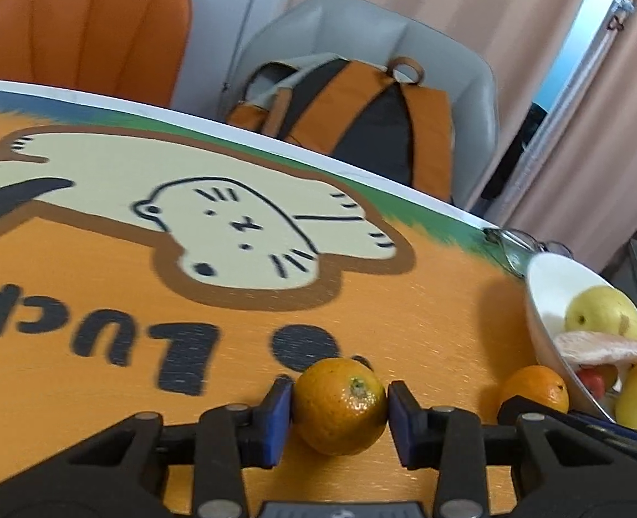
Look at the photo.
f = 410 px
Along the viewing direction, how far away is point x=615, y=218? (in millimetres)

1547 mm.

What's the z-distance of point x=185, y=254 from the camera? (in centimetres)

22.5 cm.

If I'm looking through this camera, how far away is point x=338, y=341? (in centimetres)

21.3 cm.

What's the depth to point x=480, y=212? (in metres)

1.666 m.

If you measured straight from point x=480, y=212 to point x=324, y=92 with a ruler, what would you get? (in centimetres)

127.4 cm.

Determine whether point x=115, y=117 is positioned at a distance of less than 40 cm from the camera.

Yes.

